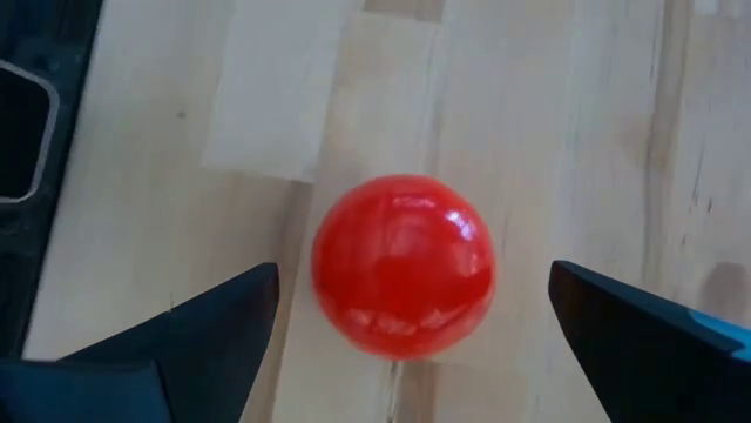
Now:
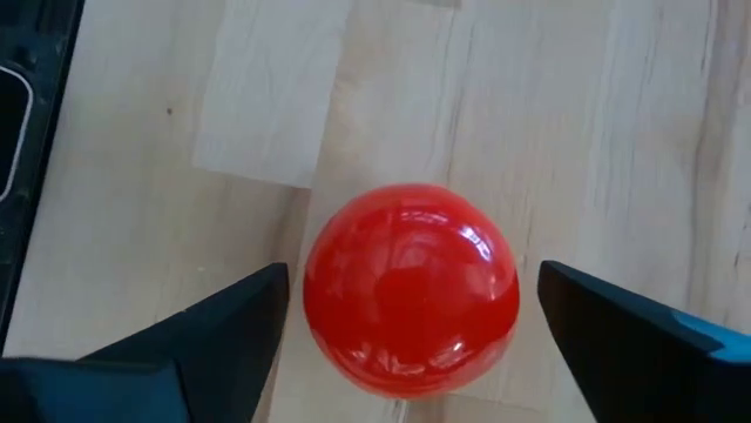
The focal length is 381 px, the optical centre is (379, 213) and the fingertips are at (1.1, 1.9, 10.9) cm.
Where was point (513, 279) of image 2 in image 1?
[491, 255]
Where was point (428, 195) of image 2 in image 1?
[417, 184]
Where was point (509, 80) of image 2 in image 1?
[485, 86]
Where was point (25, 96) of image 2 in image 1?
[47, 102]
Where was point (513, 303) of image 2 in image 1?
[491, 276]
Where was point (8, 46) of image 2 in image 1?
[29, 56]
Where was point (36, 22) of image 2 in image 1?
[57, 32]
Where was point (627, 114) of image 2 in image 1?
[587, 117]
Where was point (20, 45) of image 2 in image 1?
[41, 54]
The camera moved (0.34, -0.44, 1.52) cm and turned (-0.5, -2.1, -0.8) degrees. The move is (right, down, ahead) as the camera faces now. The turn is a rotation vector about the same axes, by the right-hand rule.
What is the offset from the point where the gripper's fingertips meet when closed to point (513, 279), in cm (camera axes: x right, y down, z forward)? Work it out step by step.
Match in image 1: (491, 255)
Lens distortion: small
With the camera's turn undone = (491, 255) rotated by (0.5, 2.1, 0.8) degrees = (506, 254)
Disparity in y = 254 − 279 = -25 px
Pixels from centre = 254 − 213 = 41 px
Depth = (focal length × move down − pixels from centre × move ahead) / disparity = (381 × (-0.44) − 41 × 1.52) / (-25) = (-167.64 − 62.32) / (-25) = -229.96 / (-25) = 9.2 cm
Right of the camera = (x − centre x) × depth / focal length = (513 − 379) × 9.2 / 381 = 3.2 cm
Down from the camera = (y − centre y) × depth / focal length = (279 − 213) × 9.2 / 381 = 1.6 cm
From the fingertips = (right, down, depth) − fingertips = (3.2, 1.6, 9.2) − (1.1, 1.9, 10.9) = (2.1, -0.3, -1.7) cm
Would closing now pinch that exact spot? maybe
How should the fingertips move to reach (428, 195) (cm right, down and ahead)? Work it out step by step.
Match in image 1: (417, 184)
Lens distortion: small
With the camera's turn undone = (417, 184) rotated by (0.5, 2.1, 0.8) degrees = (432, 181)
Disparity in y = 181 − 195 = -14 px
Pixels from centre = 181 − 213 = -32 px
Depth = (focal length × move down − pixels from centre × move ahead) / disparity = (381 × (-0.44) − (-32) × 1.52) / (-14) = (-167.64 − (-48.64)) / (-14) = -119 / (-14) = 8.5 cm
Right of the camera = (x − centre x) × depth / focal length = (428 − 379) × 8.5 / 381 = 1.1 cm
Down from the camera = (y − centre y) × depth / focal length = (195 − 213) × 8.5 / 381 = -0.4 cm
From the fingertips = (right, down, depth) − fingertips = (1.1, -0.4, 8.5) − (1.1, 1.9, 10.9) = (0.0, -2.3, -2.4) cm
Would closing now pinch that exact spot? no
